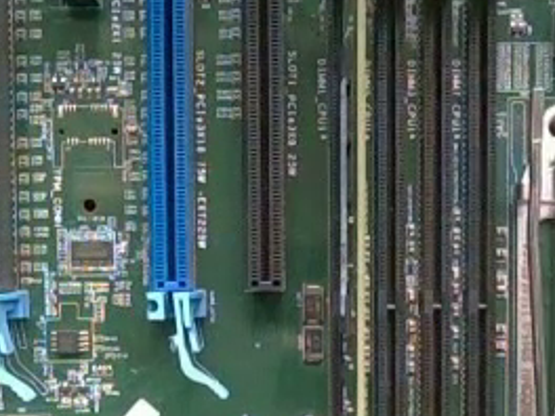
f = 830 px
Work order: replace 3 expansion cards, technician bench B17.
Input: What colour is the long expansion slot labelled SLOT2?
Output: The slot labelled SLOT2 is blue.
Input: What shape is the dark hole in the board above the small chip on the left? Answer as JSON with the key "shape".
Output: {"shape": "round"}
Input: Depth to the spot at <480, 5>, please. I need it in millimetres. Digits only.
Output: 193
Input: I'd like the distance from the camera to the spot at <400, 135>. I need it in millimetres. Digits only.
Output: 192
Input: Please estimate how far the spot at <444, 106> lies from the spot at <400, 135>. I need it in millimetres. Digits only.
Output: 12
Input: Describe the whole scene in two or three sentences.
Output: The photo is a close view of a computer circuit board with long expansion slots running up and down. Closely packed memory slots fill much of the right side, and small chips and components sit on the left. Printed labels run alongside the slots.
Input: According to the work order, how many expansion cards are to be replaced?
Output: The work order says 3 expansion cards are to be replaced.
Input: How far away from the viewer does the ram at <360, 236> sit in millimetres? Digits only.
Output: 183
